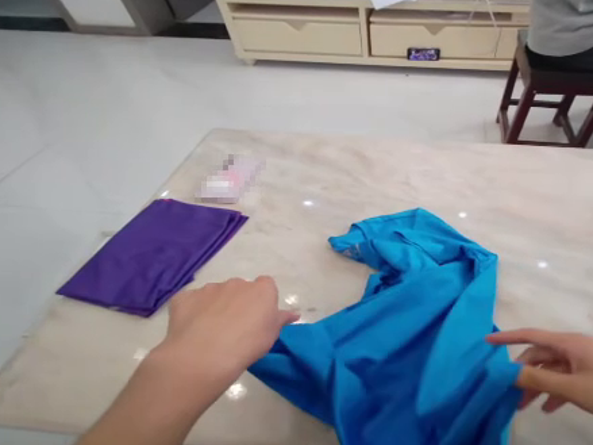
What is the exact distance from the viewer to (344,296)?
1.994 feet

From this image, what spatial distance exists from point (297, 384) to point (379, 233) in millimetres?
293

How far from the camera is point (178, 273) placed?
2.236ft

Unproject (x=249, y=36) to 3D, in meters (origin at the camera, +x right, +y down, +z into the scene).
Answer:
(-0.206, -1.150, 1.978)

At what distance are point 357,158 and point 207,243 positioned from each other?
351 mm

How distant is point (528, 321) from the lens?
51.8 centimetres

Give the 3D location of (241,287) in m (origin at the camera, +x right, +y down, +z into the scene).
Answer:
(-0.042, 0.073, 0.396)

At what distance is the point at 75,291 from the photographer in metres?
0.707

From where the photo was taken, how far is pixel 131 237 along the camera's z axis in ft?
2.468

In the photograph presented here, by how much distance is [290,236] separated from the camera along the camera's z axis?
70.0 cm

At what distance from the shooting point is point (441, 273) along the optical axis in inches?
21.67

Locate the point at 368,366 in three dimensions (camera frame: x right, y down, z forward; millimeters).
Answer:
(86, 218, 495)

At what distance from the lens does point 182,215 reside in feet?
2.497

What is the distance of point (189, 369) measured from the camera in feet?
0.976
